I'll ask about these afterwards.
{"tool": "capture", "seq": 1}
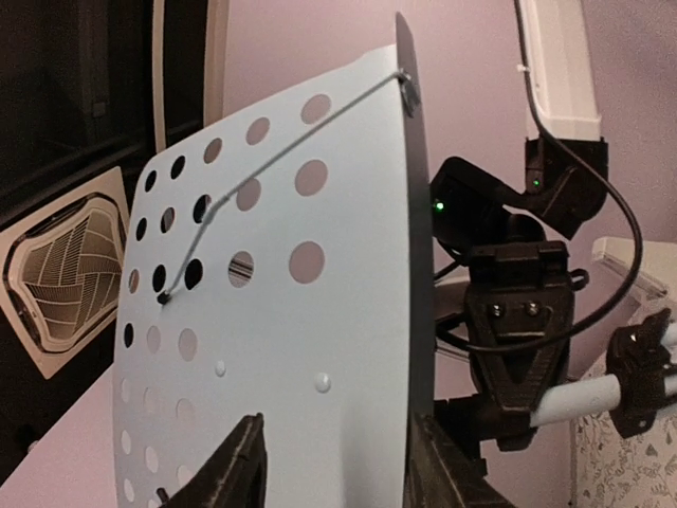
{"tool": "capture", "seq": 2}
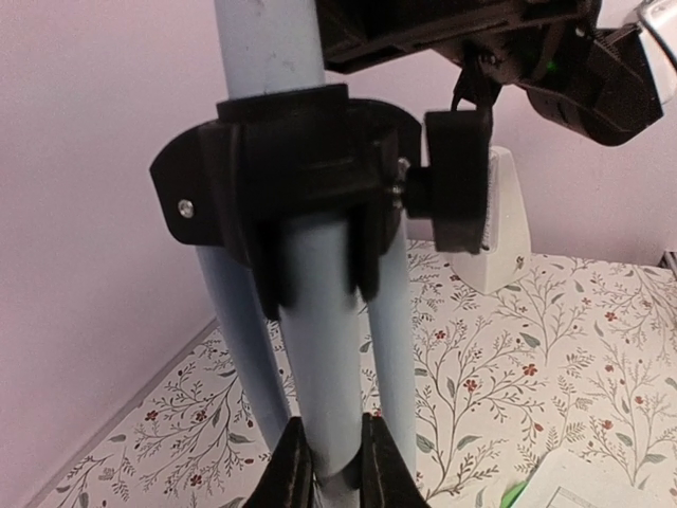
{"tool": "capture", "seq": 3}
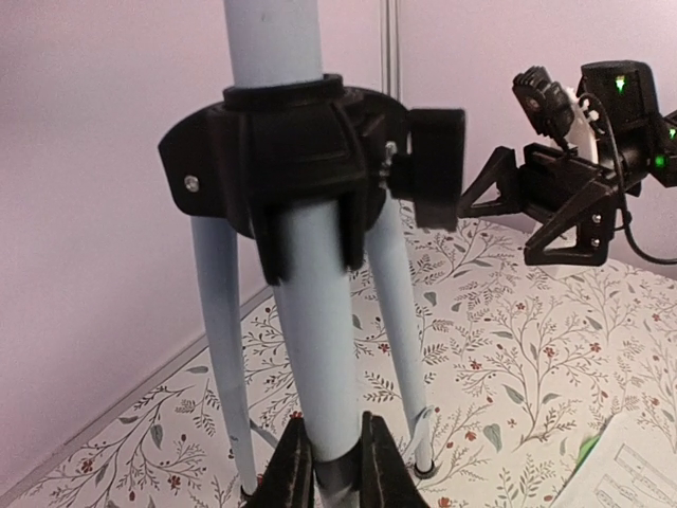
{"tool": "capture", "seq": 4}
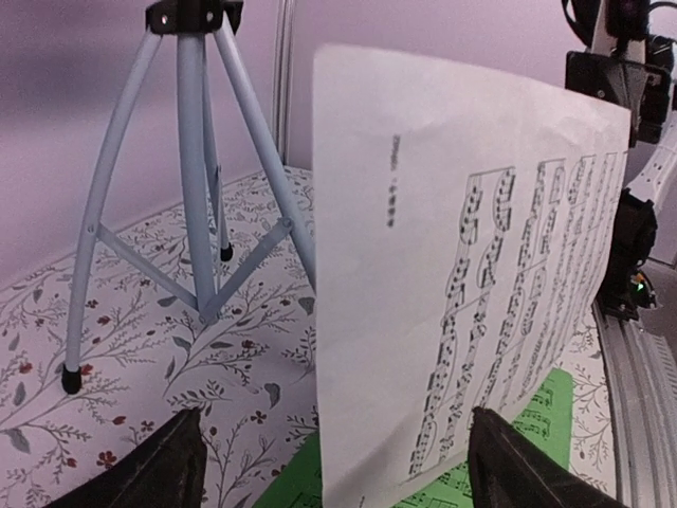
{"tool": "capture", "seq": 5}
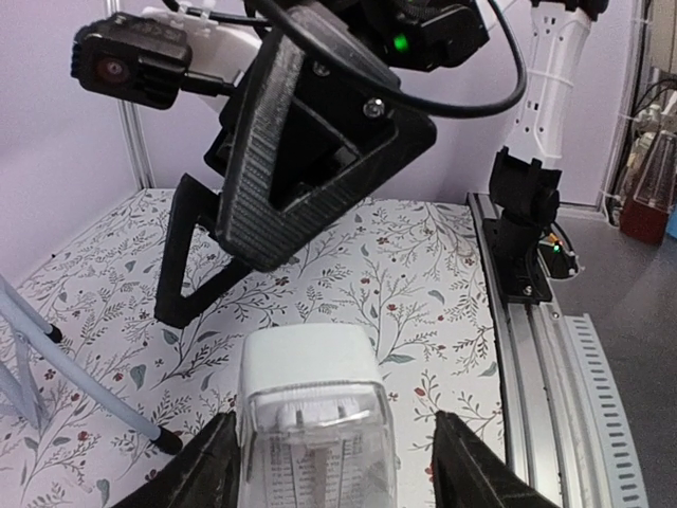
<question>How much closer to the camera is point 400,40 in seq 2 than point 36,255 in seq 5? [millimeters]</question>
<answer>412 mm.</answer>
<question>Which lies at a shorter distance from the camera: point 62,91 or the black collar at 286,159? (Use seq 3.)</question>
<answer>The black collar at 286,159.</answer>
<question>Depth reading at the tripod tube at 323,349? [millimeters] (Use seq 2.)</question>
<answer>64 mm.</answer>
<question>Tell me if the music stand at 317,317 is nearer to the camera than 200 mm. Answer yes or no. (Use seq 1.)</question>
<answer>Yes.</answer>
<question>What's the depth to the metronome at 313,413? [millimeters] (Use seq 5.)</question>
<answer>88 mm.</answer>
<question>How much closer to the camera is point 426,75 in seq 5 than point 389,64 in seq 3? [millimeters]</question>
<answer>119 mm.</answer>
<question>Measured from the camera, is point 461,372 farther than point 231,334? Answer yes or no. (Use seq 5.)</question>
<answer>No.</answer>
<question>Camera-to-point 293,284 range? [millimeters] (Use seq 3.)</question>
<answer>61 mm.</answer>
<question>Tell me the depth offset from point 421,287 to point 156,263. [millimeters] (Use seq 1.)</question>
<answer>117 mm.</answer>
